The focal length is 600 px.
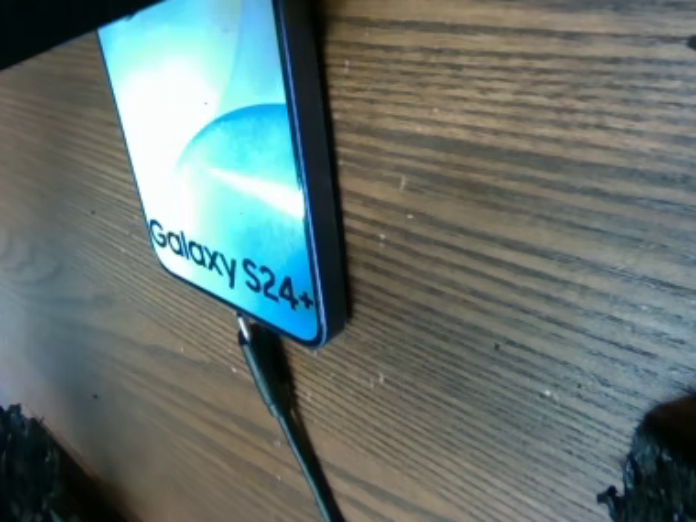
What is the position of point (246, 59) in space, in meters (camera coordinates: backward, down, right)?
(-0.115, -0.040, -0.020)

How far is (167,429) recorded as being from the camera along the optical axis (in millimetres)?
268

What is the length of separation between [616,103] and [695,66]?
11 mm

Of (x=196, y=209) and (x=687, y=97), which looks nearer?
(x=687, y=97)

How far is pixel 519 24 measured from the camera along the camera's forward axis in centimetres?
8.5

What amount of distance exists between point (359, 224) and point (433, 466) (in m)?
0.062

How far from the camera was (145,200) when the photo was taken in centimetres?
16.6

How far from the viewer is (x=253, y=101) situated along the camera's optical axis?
119 millimetres

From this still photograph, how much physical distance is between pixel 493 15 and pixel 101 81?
0.434 ft

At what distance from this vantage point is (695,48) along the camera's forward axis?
0.234 feet

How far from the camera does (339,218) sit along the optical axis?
129 millimetres

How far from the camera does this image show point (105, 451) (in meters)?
0.367

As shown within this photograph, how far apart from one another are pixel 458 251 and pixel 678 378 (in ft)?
0.133

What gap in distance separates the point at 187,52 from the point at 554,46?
0.079 meters

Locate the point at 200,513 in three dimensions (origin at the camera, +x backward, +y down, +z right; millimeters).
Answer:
(-286, 120, -70)

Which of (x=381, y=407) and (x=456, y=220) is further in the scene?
(x=381, y=407)

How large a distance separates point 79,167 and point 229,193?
10.6 centimetres

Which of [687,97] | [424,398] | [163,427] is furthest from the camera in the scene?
[163,427]

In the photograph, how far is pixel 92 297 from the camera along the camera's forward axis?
26.5 cm

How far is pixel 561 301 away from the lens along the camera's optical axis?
0.100m

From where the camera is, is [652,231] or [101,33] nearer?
[652,231]

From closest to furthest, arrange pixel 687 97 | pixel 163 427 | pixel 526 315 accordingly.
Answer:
pixel 687 97 < pixel 526 315 < pixel 163 427

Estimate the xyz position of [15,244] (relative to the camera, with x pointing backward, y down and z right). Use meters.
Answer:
(-0.316, -0.009, -0.179)
